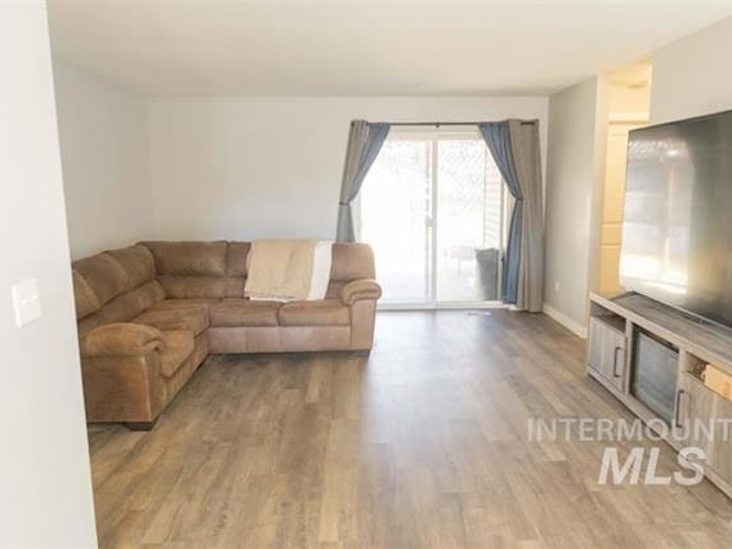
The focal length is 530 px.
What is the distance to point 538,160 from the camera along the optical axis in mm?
5681

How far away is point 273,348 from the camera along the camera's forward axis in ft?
14.2

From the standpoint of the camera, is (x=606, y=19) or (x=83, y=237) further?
(x=83, y=237)

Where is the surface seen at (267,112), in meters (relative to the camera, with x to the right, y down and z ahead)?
(-1.05, -1.73, 5.65)

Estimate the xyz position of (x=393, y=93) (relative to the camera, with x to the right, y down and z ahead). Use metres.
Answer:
(0.29, -1.85, 5.35)

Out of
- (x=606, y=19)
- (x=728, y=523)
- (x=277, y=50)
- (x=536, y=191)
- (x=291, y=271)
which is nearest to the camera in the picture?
(x=728, y=523)

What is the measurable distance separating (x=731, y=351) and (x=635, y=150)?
1544 millimetres

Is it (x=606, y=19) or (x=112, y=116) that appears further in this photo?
(x=112, y=116)

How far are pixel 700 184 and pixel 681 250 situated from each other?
15.1 inches

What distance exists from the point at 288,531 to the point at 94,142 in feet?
12.1

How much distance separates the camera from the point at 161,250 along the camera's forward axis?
16.0 feet

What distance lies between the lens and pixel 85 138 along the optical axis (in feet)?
14.0

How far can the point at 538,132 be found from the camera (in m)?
5.66

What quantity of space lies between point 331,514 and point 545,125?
15.9ft

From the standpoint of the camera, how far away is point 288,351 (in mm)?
4334

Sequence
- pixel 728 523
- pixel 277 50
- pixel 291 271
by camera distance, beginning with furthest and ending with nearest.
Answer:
pixel 291 271 → pixel 277 50 → pixel 728 523

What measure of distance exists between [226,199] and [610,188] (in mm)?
3984

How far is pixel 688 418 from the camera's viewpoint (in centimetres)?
259

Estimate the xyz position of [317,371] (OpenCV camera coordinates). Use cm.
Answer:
(-37, 75, 405)

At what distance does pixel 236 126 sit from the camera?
18.6 ft

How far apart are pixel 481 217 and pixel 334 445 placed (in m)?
3.75

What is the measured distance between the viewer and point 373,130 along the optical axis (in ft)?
18.4

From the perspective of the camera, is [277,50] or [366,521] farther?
[277,50]
